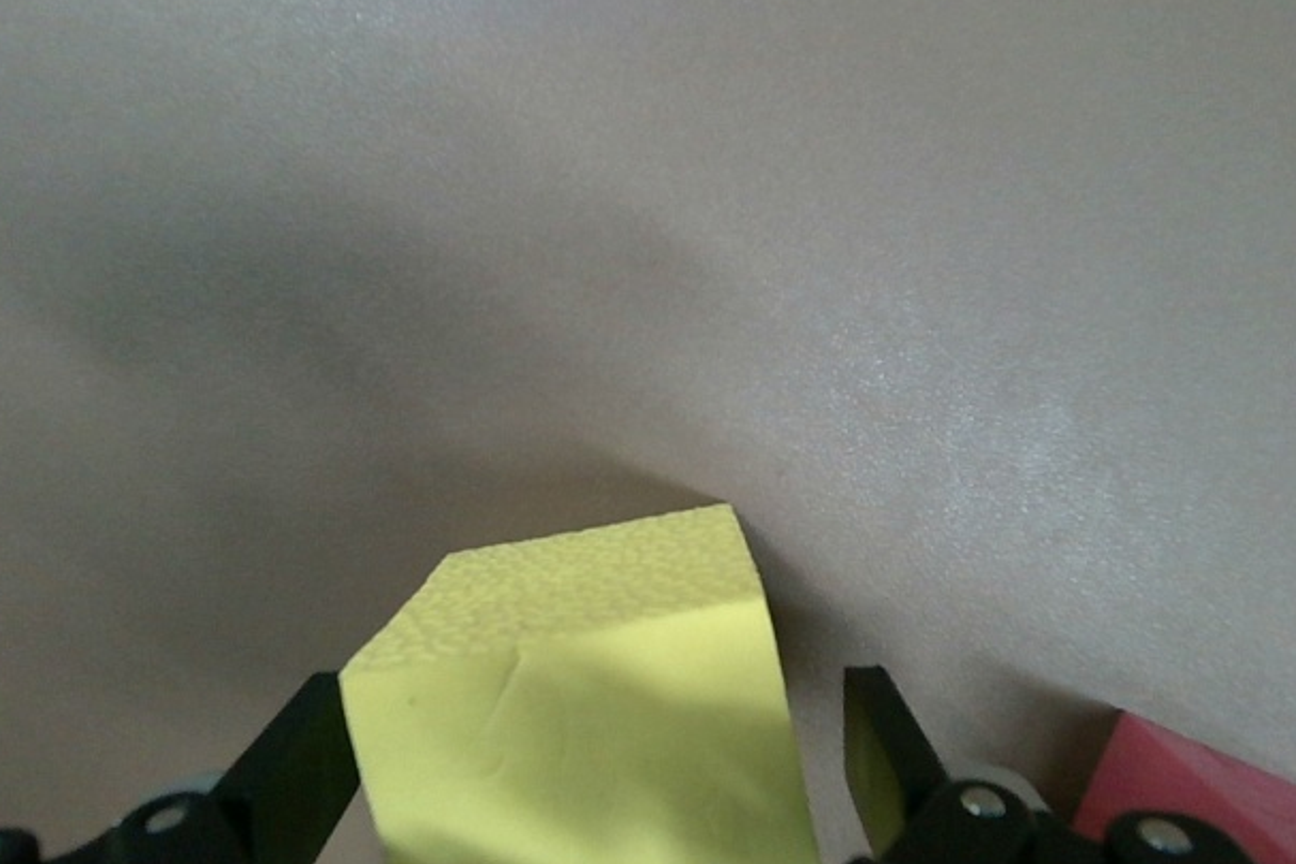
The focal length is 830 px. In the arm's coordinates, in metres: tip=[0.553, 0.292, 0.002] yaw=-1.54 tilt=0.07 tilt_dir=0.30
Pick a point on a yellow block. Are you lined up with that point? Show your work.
Yellow block: pixel (569, 715)
Where the gripper would land: (601, 679)
Error right in the image ≈ 0.001 m
Error up in the image ≈ 0.017 m (measured in the arm's xy plane; from this camera angle, the point appears below the landing spot)
Image right, in the arm's axes = (cos(yaw), sin(yaw)) = (cos(-1.54), sin(-1.54)) = (0.031, -1.000)
Image up, in the arm's axes = (-sin(yaw), cos(yaw)) = (1.000, 0.031)
Move = error right × image right + error up × image up = 0.001 × (0.031, -1.000) + 0.017 × (1.000, 0.031) = (0.017, 0.000) m
New position = tip + move = (0.553, 0.292) + (0.017, 0.000) = (0.570, 0.292) m
Length of the move = √(0.017² + 0.000²) = 0.017 m
Lined up (within 0.02 m)? 0.017 < 0.02, so yes
